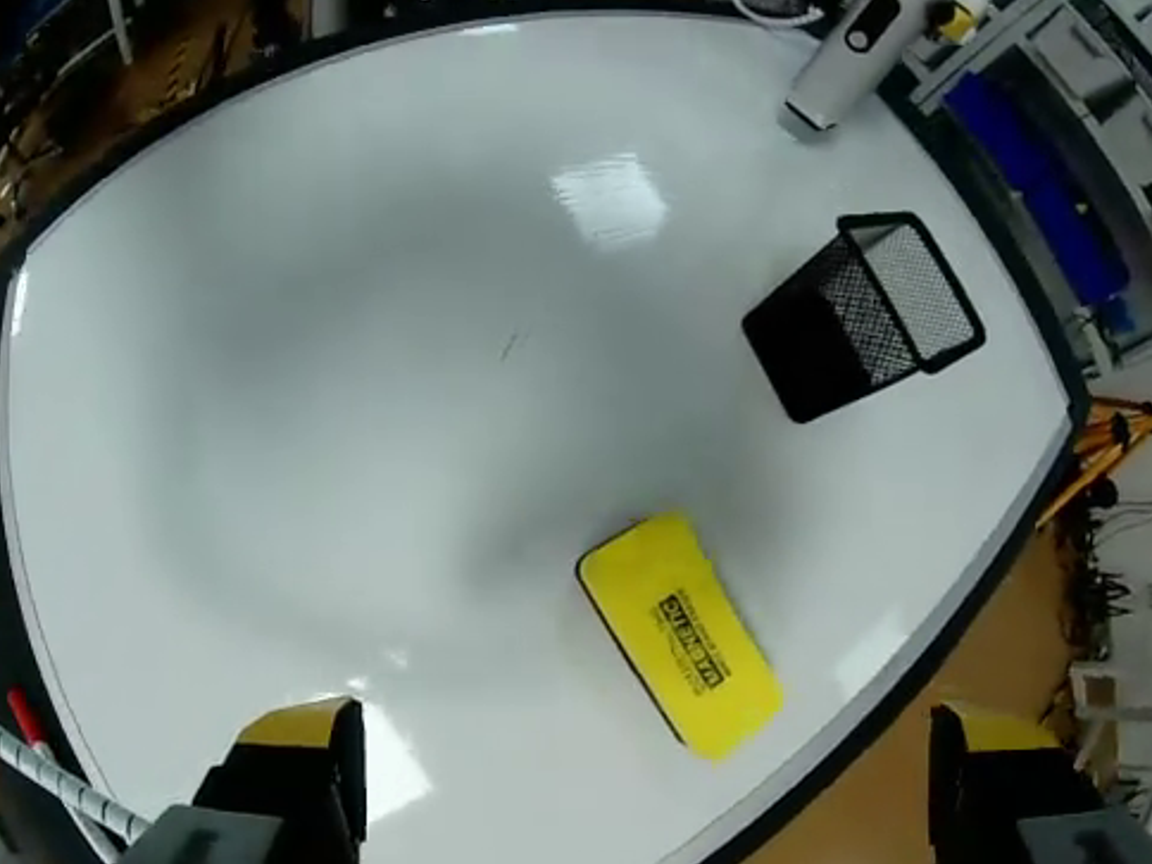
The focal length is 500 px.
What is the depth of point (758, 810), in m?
0.228
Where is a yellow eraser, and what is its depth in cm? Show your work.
Position in the image: (653, 589)
Endpoints: (633, 667), (732, 609)
Apparent span = √((732 − 633)² + (667 − 609)²) = 115 px
True span ≈ 5.0 cm
Depth = focal length × true span ÷ apparent span = 500 × 5.0 ÷ 115 = 21.7 cm
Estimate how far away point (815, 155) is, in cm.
33.6
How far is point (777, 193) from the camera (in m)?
0.308
